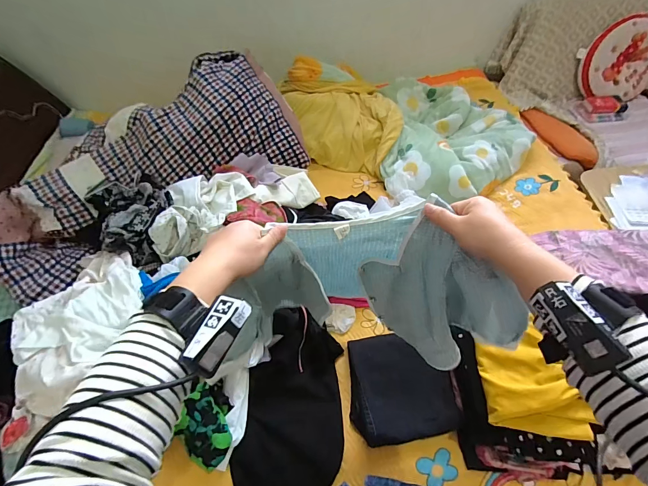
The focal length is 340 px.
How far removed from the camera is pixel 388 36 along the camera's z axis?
191.8 centimetres

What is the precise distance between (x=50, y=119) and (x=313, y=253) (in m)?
1.72

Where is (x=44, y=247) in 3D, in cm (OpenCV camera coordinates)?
(-87.5, 1.5, 106.1)

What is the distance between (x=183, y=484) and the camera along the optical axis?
2.569 ft

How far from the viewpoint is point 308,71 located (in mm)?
1397

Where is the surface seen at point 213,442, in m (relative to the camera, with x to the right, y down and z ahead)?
(-0.251, 0.452, 0.767)

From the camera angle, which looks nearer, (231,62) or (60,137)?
(231,62)

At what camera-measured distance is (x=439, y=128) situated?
1404mm

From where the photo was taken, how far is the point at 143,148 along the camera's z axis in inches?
44.00

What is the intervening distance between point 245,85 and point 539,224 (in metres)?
1.09

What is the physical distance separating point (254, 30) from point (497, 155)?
4.475 ft

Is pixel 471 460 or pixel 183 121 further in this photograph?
pixel 183 121

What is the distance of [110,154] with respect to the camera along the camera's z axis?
1143 millimetres

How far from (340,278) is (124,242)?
66.9 centimetres

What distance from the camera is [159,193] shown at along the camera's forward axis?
107.6 cm

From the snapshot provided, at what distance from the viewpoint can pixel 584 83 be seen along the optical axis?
1.56m

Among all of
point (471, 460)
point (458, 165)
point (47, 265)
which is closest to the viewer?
point (471, 460)

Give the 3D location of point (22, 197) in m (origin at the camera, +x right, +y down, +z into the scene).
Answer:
(-0.940, -0.141, 1.056)

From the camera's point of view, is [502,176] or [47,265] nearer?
[47,265]

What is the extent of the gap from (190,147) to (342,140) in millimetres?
583

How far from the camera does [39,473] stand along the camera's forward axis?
8.20 inches

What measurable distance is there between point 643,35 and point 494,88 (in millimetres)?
596

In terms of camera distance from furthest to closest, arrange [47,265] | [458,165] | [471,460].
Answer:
[458,165], [47,265], [471,460]
